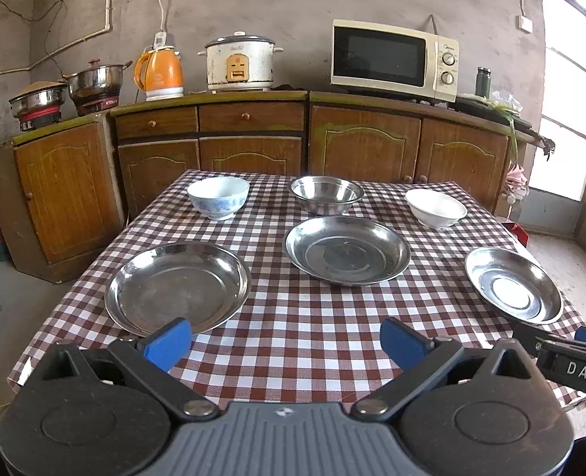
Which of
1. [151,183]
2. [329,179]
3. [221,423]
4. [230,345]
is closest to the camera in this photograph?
[221,423]

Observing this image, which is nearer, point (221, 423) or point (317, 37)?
point (221, 423)

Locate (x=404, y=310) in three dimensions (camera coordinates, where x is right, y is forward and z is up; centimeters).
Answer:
(15.7, 38.1, -9.9)

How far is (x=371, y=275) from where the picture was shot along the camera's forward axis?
44.4 centimetres

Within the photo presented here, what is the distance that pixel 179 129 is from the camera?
958 millimetres

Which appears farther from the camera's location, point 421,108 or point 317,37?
point 317,37

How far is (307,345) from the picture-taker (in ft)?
1.073

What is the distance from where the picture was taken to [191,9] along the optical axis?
109.8 centimetres

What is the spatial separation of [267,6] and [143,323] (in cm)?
144.9

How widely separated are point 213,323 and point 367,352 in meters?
0.191

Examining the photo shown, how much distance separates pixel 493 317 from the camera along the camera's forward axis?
0.356 m

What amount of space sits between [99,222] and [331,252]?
1055 millimetres

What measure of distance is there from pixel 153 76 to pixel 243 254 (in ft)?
3.130

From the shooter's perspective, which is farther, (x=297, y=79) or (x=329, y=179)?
(x=297, y=79)

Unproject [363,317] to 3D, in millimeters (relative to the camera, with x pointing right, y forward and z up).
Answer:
(94, 370, -105)

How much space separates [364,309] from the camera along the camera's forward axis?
1.258ft

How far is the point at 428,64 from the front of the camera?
0.810 m

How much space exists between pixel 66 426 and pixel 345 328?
34.3cm

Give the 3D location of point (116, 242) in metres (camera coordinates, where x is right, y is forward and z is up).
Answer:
(-0.339, 0.492, -0.005)

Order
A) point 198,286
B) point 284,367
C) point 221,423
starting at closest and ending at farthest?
point 221,423, point 284,367, point 198,286

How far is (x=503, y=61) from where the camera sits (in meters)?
1.042

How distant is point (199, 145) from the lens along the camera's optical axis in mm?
982

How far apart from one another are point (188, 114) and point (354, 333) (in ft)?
3.024
